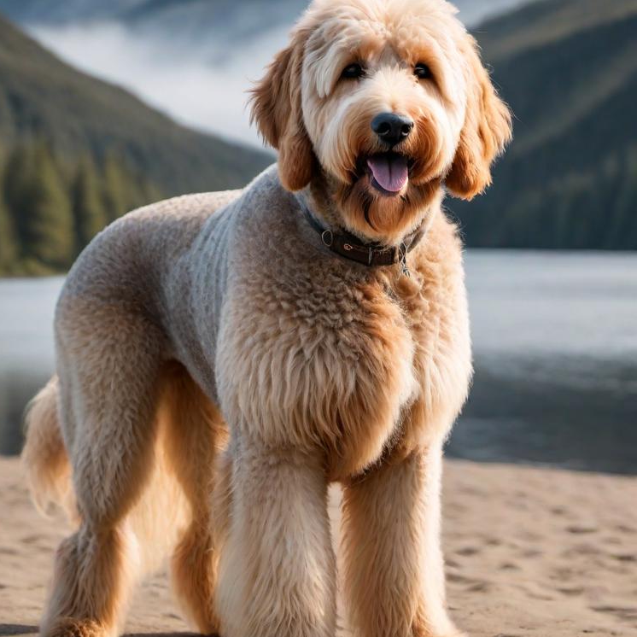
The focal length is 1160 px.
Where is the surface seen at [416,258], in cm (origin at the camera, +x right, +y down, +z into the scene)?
(40, -25, 473)

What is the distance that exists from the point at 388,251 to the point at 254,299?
1.85ft

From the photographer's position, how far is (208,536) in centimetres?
607

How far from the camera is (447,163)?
443 cm

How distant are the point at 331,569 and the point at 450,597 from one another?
2.58m

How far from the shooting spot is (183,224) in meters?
5.72

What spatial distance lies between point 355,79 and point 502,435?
15.5 m

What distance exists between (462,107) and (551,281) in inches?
2313

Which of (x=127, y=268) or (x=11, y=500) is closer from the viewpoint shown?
(x=127, y=268)

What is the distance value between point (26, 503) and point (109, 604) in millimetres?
5304

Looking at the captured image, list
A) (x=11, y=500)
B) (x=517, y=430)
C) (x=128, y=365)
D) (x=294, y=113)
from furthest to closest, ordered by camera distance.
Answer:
(x=517, y=430)
(x=11, y=500)
(x=128, y=365)
(x=294, y=113)

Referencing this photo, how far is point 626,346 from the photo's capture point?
1235 inches

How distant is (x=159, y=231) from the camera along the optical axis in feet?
19.0

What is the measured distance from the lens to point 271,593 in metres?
4.59

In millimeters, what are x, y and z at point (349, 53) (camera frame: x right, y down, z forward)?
(117, -996, 4320)

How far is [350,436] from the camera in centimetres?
451

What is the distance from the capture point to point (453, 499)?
11401 millimetres

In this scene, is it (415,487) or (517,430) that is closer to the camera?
(415,487)

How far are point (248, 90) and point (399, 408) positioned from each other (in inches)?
57.8

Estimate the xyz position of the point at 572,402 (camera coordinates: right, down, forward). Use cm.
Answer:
(502, 166, 2276)

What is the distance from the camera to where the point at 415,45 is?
14.3 feet

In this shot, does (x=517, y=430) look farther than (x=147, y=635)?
Yes

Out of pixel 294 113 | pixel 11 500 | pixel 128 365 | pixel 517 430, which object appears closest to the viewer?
pixel 294 113
